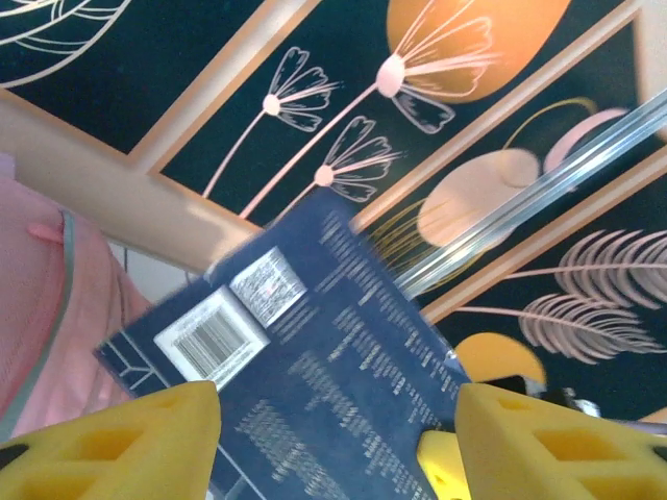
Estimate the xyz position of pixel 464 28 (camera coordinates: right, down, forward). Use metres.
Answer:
(0.168, -0.283, 0.518)

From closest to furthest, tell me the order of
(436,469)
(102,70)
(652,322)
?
(436,469) < (102,70) < (652,322)

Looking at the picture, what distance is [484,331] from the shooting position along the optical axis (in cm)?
81.4

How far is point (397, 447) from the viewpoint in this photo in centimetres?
18.3

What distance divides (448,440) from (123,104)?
0.463 meters

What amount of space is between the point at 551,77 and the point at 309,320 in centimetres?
63.8

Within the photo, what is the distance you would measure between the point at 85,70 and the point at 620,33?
72.0 centimetres

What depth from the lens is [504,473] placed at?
0.071m

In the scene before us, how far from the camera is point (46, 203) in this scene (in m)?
0.349

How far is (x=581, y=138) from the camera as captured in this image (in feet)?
2.494

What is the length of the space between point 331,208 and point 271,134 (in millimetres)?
380

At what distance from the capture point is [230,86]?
0.479 m

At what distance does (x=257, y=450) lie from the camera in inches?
6.01

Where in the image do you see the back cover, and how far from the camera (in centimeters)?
(334,344), 18.3 centimeters

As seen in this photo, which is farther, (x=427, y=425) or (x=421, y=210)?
(x=421, y=210)

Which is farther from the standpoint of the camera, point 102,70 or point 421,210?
point 421,210

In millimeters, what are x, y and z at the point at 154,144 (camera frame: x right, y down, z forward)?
(-216, -132, 501)

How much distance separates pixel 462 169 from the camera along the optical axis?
0.720 meters
